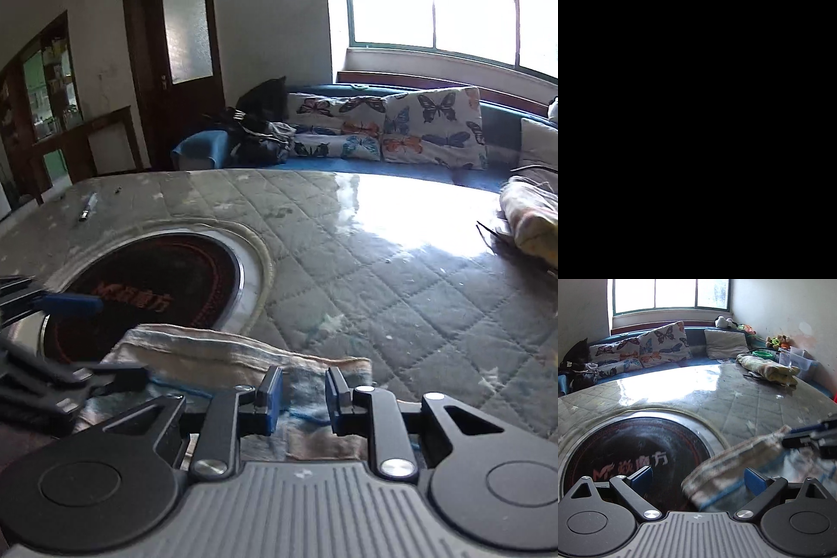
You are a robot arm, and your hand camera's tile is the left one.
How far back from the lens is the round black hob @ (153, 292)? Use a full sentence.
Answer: The round black hob @ (153, 292) is at a depth of 30.6 cm.
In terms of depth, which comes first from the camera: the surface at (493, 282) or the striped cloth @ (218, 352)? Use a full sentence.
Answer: Of the striped cloth @ (218, 352) and the surface at (493, 282), the one nearer the lens is the striped cloth @ (218, 352).
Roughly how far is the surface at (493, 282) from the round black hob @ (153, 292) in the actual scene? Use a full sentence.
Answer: The distance from the surface at (493, 282) to the round black hob @ (153, 292) is 33.6 cm.
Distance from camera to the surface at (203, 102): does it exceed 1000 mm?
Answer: Yes.
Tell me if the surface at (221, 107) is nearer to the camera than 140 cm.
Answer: No.
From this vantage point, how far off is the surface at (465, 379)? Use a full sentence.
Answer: From where the picture was taken, the surface at (465, 379) is about 18.6 cm away.
